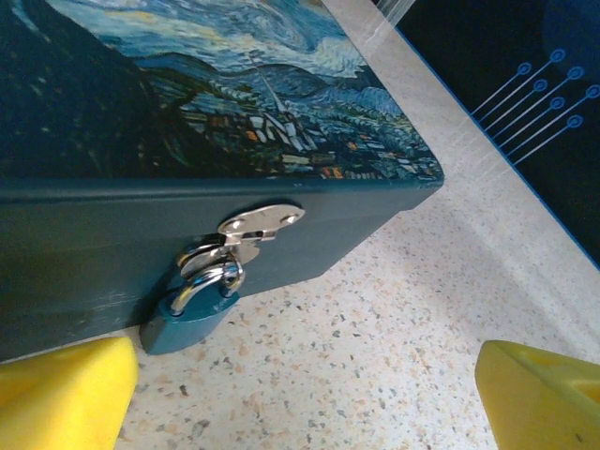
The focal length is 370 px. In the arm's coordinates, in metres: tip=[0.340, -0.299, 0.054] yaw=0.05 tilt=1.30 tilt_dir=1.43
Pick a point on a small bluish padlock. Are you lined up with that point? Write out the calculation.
Small bluish padlock: at (188, 314)
Going straight down, the gripper lands at: (231, 404)
Error right in the picture: about -0.026 m
Error up in the picture: about 0.013 m
Picture right, in the arm's axes = (cos(yaw), sin(yaw)) = (cos(0.05), sin(0.05)) = (0.999, 0.050)
Picture up, in the arm's axes = (-sin(yaw), cos(yaw)) = (-0.050, 0.999)
Move = error right * picture right + error up * picture up = -0.026 * (0.999, 0.050) + 0.013 * (-0.050, 0.999) = (-0.027, 0.012) m
New position = tip + move = (0.340, -0.299) + (-0.027, 0.012) = (0.313, -0.287) m
Length of the move = sqrt((-0.027)^2 + 0.012^2) = 0.030 m
Lined up (within 0.02 m)? 0.030 >= 0.02, so no
